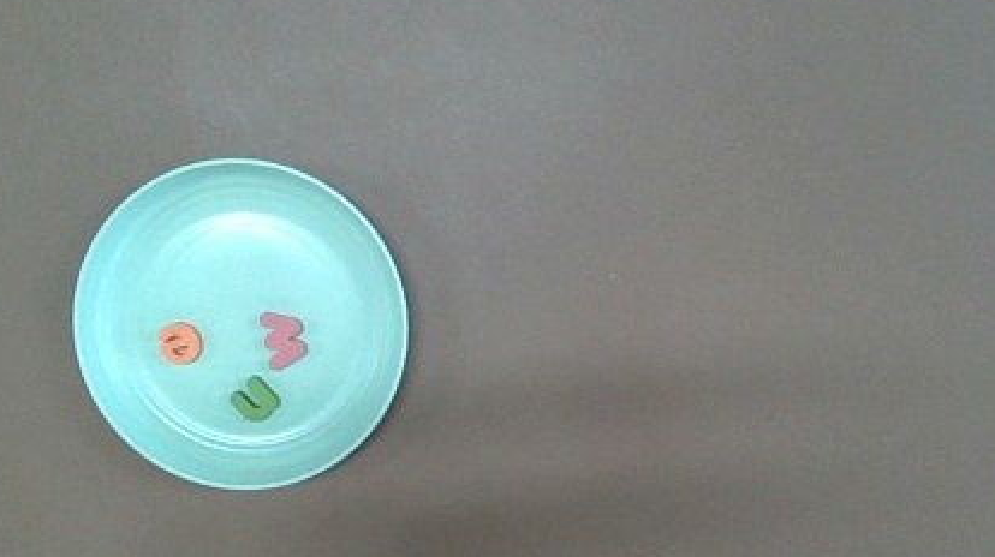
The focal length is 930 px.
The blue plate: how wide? about 197 mm
